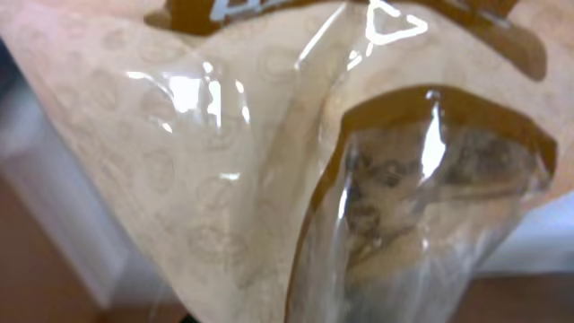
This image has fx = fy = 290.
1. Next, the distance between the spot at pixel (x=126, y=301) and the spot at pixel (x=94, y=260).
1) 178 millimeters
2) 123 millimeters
2)
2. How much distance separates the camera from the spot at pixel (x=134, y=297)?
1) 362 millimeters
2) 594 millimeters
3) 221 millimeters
2)
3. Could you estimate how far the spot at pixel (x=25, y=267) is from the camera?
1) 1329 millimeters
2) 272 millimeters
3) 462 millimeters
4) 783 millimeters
3)
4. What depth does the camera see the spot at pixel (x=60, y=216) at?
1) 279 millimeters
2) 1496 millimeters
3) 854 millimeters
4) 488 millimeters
4)
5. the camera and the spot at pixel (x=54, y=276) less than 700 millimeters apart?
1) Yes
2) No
1)
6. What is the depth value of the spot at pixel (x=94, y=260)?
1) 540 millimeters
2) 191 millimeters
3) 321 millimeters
1)
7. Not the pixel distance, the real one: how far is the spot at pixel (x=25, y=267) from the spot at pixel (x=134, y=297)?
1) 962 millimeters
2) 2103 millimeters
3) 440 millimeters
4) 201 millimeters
4)
